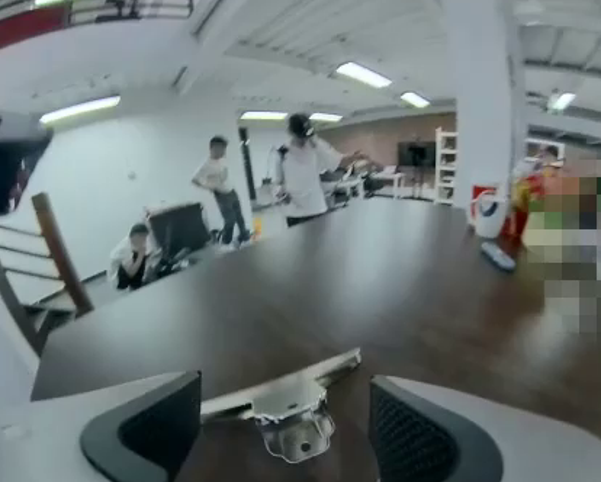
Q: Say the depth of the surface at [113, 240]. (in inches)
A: 101.6 in.
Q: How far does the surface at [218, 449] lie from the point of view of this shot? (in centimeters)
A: 11.6 cm.
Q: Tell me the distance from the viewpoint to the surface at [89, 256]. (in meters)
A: 2.364 m.
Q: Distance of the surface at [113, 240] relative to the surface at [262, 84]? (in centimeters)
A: 352.8 cm.
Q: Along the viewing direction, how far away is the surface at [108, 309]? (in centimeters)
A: 31.6 cm.
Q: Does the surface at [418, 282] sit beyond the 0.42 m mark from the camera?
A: Nope.
